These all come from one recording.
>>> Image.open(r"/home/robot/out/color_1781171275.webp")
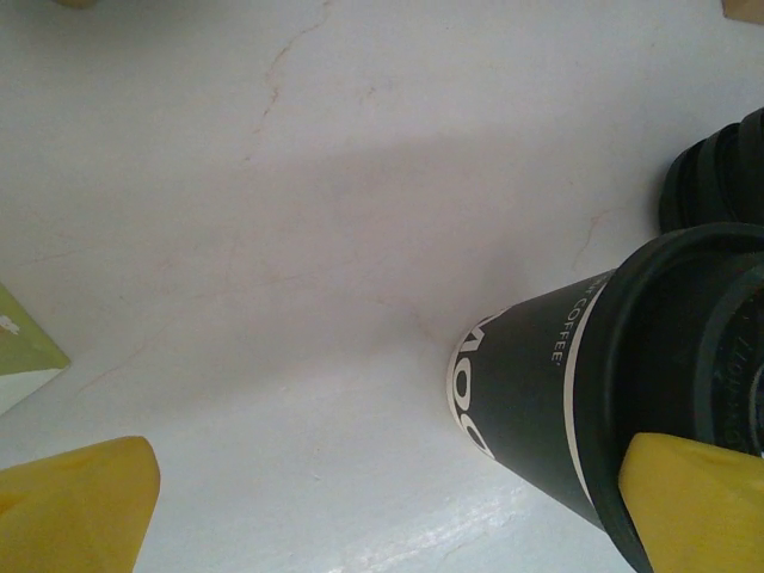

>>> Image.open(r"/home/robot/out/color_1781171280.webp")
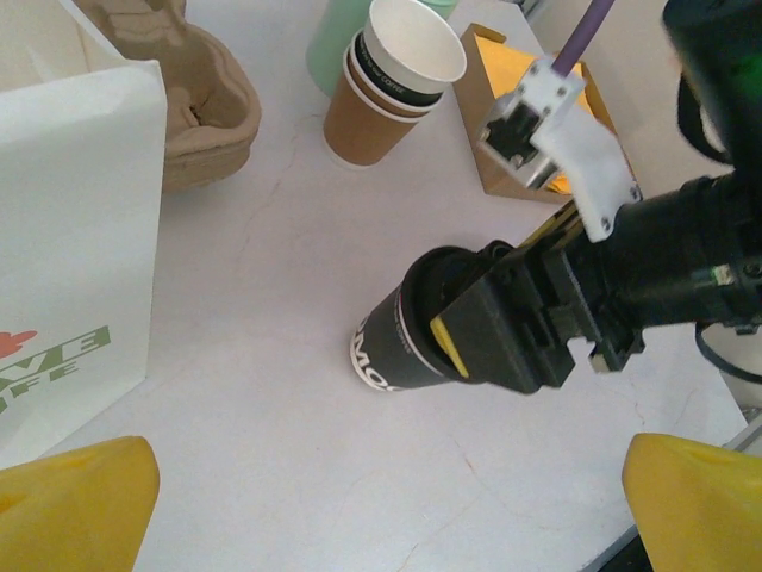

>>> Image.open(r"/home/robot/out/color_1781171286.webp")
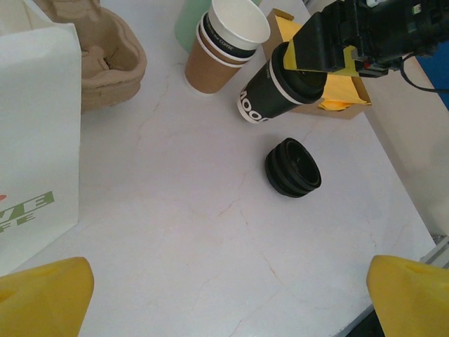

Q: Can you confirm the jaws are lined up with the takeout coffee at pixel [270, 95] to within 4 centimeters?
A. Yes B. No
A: B. No
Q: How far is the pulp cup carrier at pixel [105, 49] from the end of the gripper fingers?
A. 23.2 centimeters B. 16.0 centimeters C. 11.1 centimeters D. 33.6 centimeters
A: D. 33.6 centimeters
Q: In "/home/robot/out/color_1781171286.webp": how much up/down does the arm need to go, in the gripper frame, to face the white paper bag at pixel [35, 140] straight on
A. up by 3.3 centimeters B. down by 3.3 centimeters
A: A. up by 3.3 centimeters
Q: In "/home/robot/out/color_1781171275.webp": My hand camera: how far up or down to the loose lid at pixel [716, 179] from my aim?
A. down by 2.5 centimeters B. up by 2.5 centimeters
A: B. up by 2.5 centimeters
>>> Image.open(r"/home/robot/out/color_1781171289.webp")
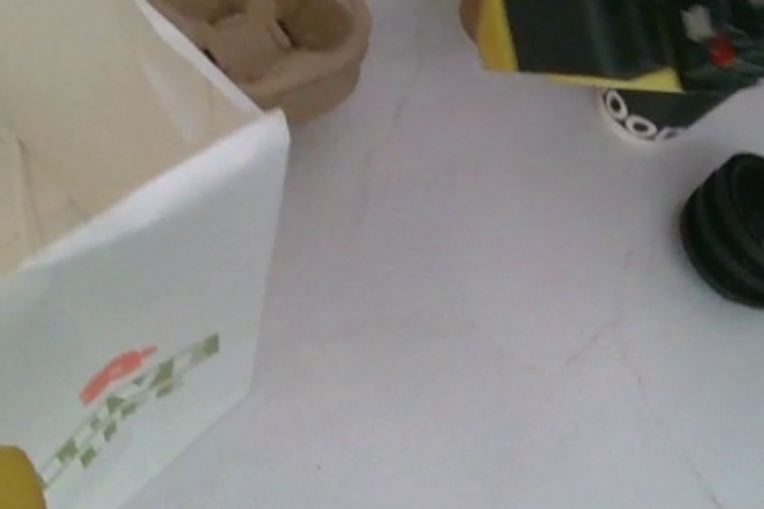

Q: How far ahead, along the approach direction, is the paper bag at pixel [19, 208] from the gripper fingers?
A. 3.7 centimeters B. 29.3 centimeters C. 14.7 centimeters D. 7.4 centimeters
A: B. 29.3 centimeters
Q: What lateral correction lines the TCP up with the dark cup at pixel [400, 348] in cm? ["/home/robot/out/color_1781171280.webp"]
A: right by 0.9 centimeters
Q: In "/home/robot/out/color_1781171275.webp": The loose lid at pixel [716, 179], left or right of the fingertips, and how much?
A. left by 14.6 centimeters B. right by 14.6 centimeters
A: B. right by 14.6 centimeters
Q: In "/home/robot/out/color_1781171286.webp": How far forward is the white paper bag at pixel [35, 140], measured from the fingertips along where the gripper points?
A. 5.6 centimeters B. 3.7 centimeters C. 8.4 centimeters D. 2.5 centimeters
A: B. 3.7 centimeters
